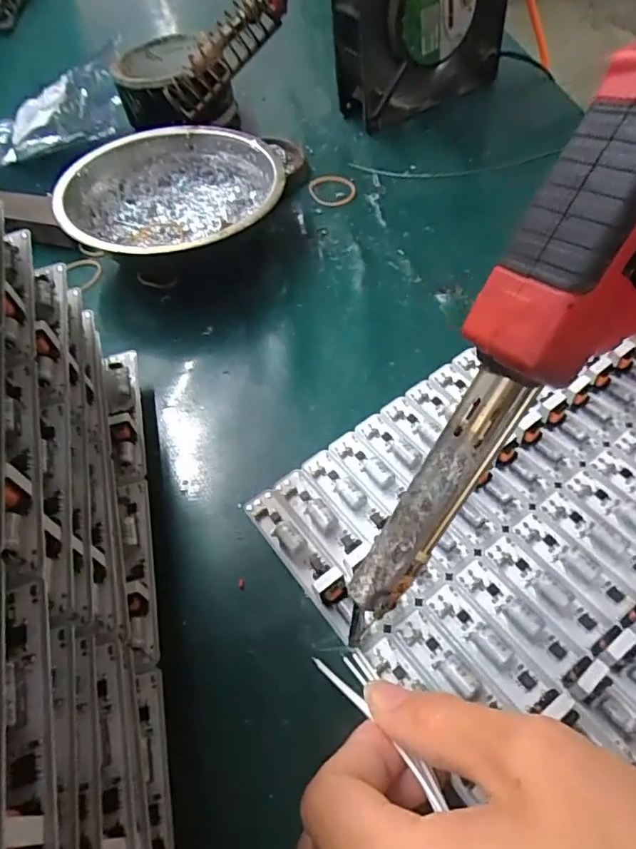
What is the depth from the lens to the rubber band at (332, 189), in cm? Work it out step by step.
Opposite edges: (308, 191), (357, 191)
Physical span across the view ≈ 3.2 cm
Apparent span = 357 − 308 = 49 px
Focal length ≈ 550 px
Distance = focal length × physical span ÷ apparent span = 550 × 3.2 ÷ 49 = 35.9 cm
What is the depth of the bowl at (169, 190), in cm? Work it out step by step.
Opposite edges: (52, 211), (286, 172)
Physical span across the view ≈ 14.3 cm
Apparent span = √((286 − 52)² + (211 − 172)²) = 237 px
Distance = focal length × physical span ÷ apparent span = 550 × 14.3 ÷ 237 = 33.2 cm
